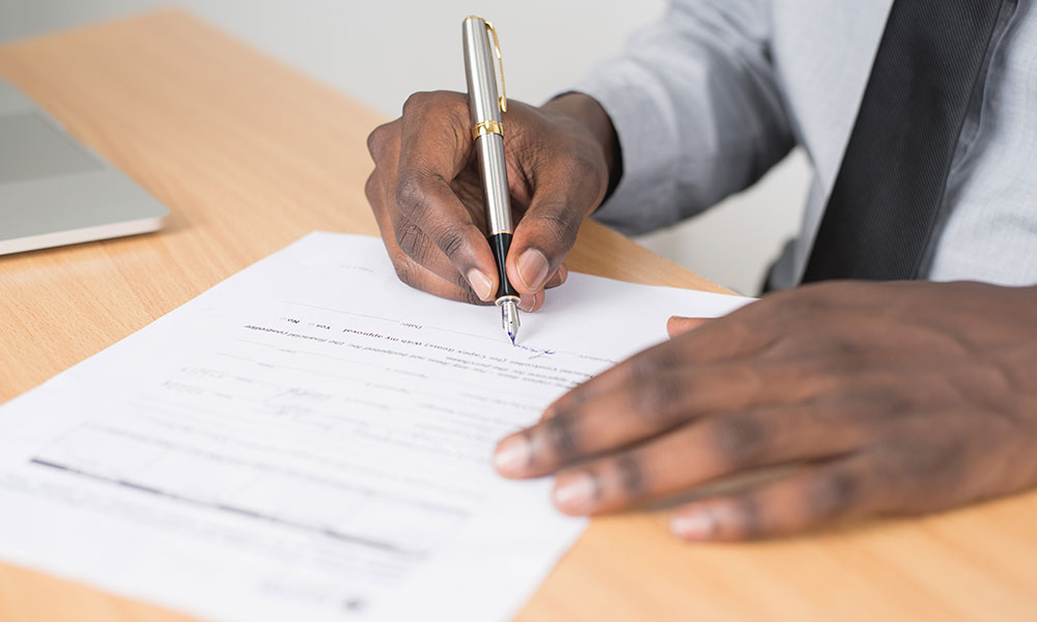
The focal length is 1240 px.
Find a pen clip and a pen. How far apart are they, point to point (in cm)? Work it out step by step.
Pen clip: pixel (499, 64), depth ≈ 52.3 cm
Pen: pixel (489, 152), depth ≈ 48.9 cm
Gap in the image plane ≈ 4.2 cm
Depth gap = 52.3 − 48.9 = 3.4 cm
Distance = √(gap in the image plane² + depth gap²) = √(4.2² + 3.4²) = 5.4 cm
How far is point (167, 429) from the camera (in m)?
0.40
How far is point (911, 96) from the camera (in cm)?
54.8
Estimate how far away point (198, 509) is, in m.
0.38
